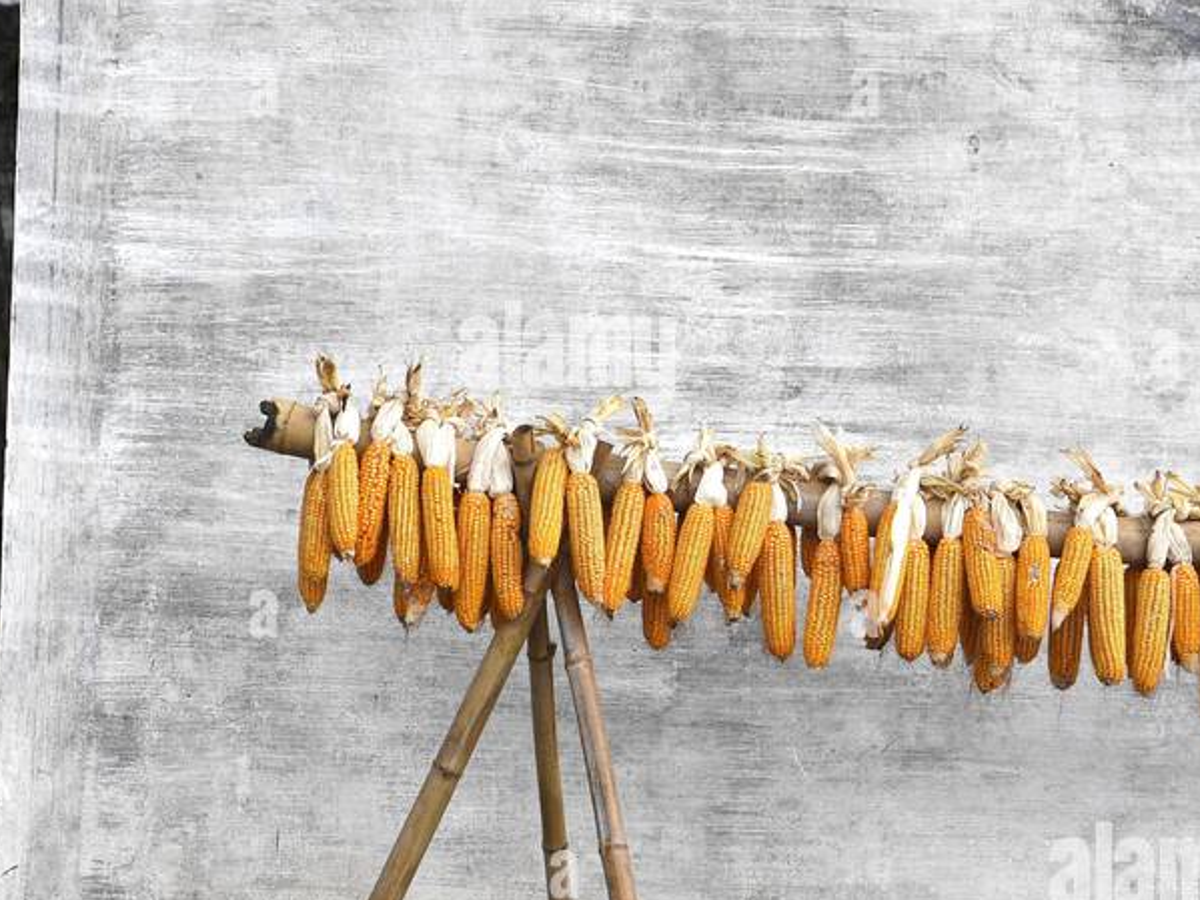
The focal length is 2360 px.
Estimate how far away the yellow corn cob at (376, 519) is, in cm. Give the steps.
Edge pixels: (378, 438), (370, 584)
Actual span ≈ 20.7 cm
Apparent span = √((378 - 370)² + (584 - 438)²) = 146 px
Depth = focal length · actual span / apparent span = 2360 · 20.7 / 146 = 334.6 cm
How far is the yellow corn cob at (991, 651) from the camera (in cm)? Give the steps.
Edge pixels: (991, 617), (991, 693)
Actual span ≈ 11.4 cm
Apparent span = 693 - 617 = 76 px
Depth = focal length · actual span / apparent span = 2360 · 11.4 / 76 = 354.0 cm
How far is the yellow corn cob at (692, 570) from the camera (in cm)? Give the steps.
Edge pixels: (704, 502), (674, 623)
Actual span ≈ 17.8 cm
Apparent span = √((704 - 674)² + (623 - 502)²) = 125 px
Depth = focal length · actual span / apparent span = 2360 · 17.8 / 125 = 336.1 cm
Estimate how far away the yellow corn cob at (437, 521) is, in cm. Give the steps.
Edge pixels: (436, 465), (443, 591)
Actual span ≈ 17.8 cm
Apparent span = √((443 - 436)² + (591 - 465)²) = 126 px
Depth = focal length · actual span / apparent span = 2360 · 17.8 / 126 = 333.4 cm
